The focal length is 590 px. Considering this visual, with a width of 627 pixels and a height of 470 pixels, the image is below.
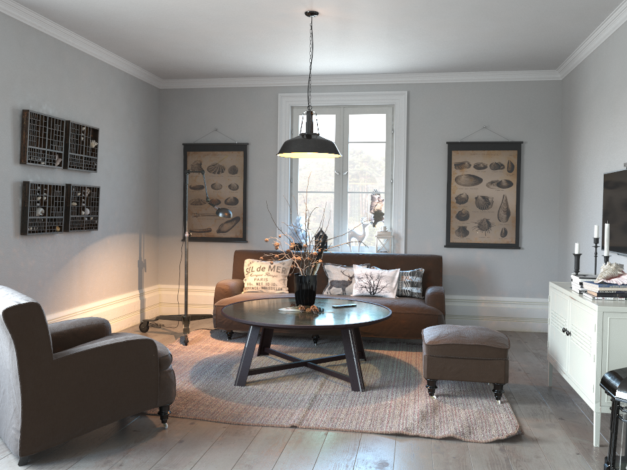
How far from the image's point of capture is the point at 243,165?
6.68m

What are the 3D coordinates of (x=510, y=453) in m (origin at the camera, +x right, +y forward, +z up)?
(1.02, 3.05, -1.13)

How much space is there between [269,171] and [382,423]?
12.6 feet

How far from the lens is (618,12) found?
4.23 metres

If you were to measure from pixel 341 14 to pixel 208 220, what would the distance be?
313 centimetres

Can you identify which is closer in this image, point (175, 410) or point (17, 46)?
point (175, 410)

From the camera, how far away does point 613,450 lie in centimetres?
281

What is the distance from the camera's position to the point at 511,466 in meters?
2.90

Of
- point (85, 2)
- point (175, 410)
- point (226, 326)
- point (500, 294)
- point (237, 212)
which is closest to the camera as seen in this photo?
point (175, 410)

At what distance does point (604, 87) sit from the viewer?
15.5 ft

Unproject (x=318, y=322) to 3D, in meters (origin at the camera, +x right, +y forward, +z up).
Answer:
(0.03, 4.01, -0.59)

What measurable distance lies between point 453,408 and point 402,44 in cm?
316

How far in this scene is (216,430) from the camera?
3.32 m

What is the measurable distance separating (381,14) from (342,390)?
278 centimetres

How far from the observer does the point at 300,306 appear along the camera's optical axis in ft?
14.4

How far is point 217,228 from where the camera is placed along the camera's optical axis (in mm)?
6769

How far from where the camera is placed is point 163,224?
272 inches

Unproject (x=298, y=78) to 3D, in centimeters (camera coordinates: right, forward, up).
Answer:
(-16, 651, 174)

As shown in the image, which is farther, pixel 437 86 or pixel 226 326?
pixel 437 86

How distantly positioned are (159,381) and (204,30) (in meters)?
3.00

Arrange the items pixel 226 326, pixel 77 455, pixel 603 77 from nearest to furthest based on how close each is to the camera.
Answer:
pixel 77 455
pixel 603 77
pixel 226 326

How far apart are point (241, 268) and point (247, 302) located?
1.31m
